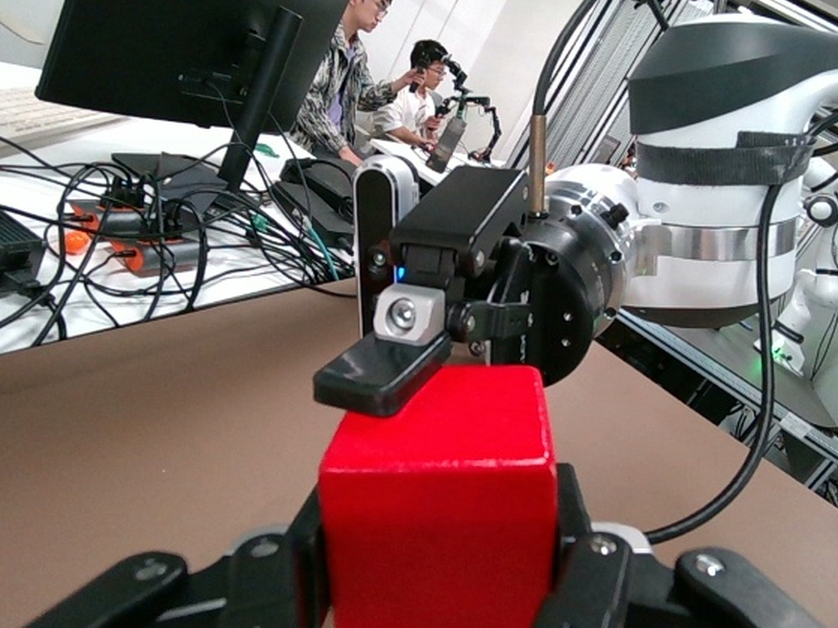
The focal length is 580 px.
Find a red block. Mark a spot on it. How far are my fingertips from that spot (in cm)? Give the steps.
Where the fingertips would meet: pixel (447, 494), depth: about 16.4 cm
Red block: pixel (438, 492), depth: about 11.2 cm
Ahead = object depth - fingertip depth = 11.2 - 16.4 = -5.2 cm
Right of the fingertips: about 0.1 cm
Down from the fingertips: about -2.0 cm
Distance = sqrt(ahead^2 + right^2 + down^2) = sqrt((-5.2)^2 + 0.1^2 + (-2.0)^2) = 5.6 cm
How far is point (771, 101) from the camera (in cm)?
27.9
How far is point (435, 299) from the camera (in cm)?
15.5
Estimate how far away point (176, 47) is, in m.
0.835
